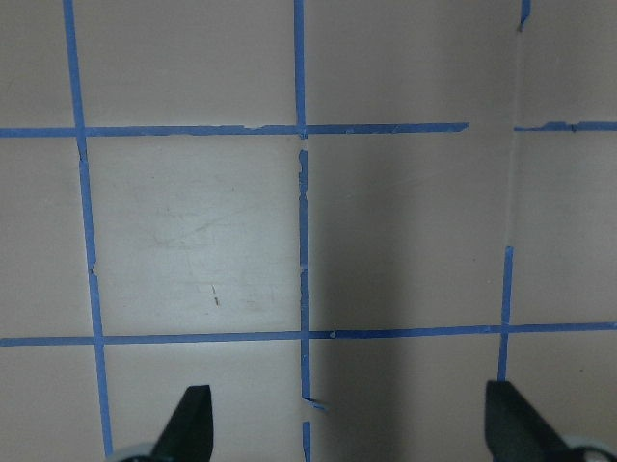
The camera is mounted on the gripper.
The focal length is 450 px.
From where the picture was taken, the spot at (97, 298) is about 51.7 cm away.
The camera is separated from the spot at (395, 337) by 53.9 cm.
The direct distance between the spot at (278, 342) and the spot at (281, 408) works out to 8.7 cm.
The spot at (481, 246) appears at a camera distance of 52.4 cm.
The depth of the spot at (600, 152) is 51.1 cm.
Straight-line distance, the spot at (395, 337) to the spot at (600, 152): 31.8 cm.
